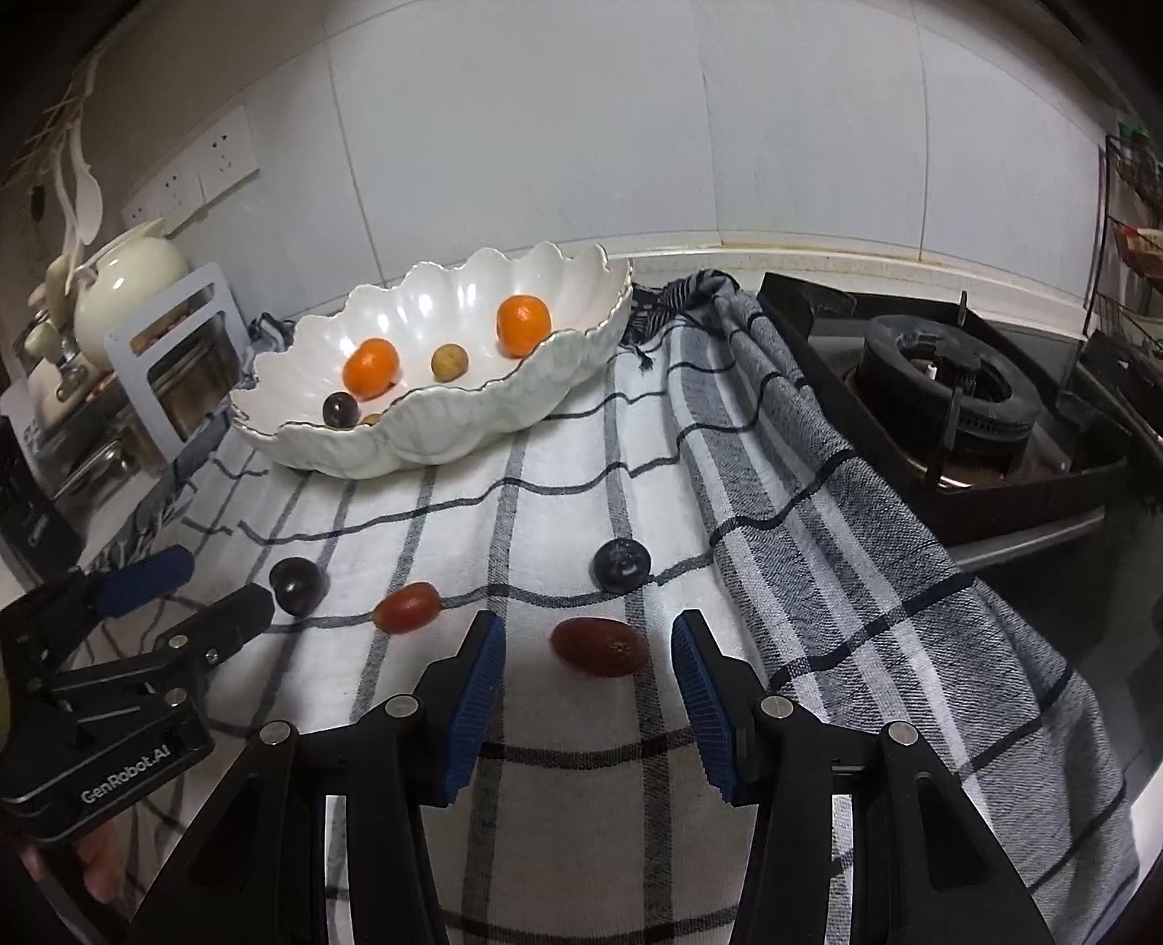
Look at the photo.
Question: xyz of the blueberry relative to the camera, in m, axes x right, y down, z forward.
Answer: (0.013, 0.024, 0.167)

